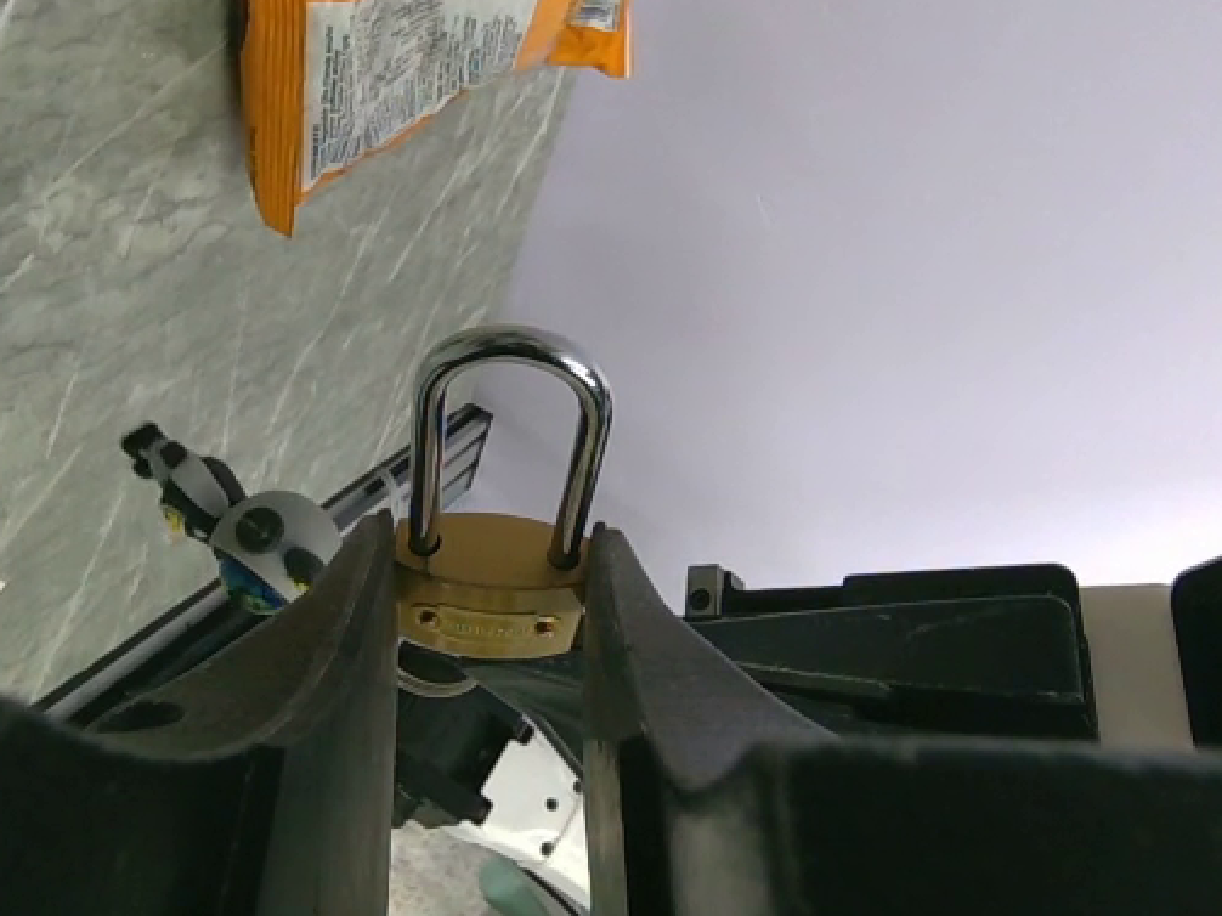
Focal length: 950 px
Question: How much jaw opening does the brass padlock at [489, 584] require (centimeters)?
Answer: Somewhere near 2.6 centimeters.

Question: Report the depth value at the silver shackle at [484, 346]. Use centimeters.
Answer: Looks like 11.9 centimeters.

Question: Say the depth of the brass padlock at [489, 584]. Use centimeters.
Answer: Depth: 13.6 centimeters.

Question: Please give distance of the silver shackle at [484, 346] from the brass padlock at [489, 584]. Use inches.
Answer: About 1.4 inches, straight-line.

